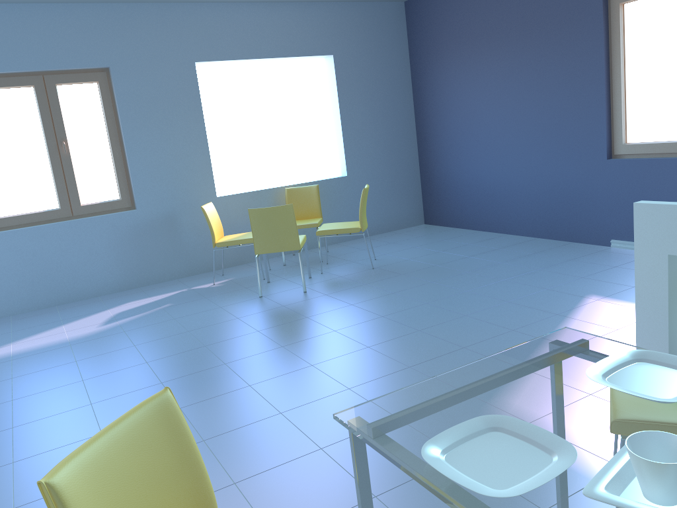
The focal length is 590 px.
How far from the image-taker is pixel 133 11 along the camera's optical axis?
203 inches

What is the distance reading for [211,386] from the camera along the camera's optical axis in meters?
2.98

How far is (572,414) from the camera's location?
1.14 metres

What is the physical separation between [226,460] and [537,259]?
3256mm

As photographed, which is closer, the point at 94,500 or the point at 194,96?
the point at 94,500

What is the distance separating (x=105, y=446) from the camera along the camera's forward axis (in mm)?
1055

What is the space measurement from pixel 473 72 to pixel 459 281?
2488mm

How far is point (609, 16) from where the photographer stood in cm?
449

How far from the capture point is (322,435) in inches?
93.0

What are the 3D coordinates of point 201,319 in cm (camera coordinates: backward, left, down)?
(-418, 98, 47)

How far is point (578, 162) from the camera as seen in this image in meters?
4.92

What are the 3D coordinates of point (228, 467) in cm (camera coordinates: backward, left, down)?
(-221, 42, 80)

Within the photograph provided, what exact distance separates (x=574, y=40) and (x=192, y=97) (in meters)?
3.37

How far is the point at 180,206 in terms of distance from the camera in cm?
555

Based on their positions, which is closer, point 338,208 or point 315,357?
point 315,357

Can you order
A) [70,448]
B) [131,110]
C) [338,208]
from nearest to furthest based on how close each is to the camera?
[70,448]
[131,110]
[338,208]

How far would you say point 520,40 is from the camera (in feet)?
17.0

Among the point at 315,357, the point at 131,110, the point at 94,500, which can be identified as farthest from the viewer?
the point at 131,110

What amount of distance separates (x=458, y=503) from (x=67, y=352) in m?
3.51

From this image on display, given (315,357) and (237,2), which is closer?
(315,357)

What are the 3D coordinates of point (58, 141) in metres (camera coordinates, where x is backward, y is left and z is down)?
(-5.03, 2.40, -0.96)

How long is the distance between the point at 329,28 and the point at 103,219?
2.98 m

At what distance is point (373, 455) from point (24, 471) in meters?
1.42
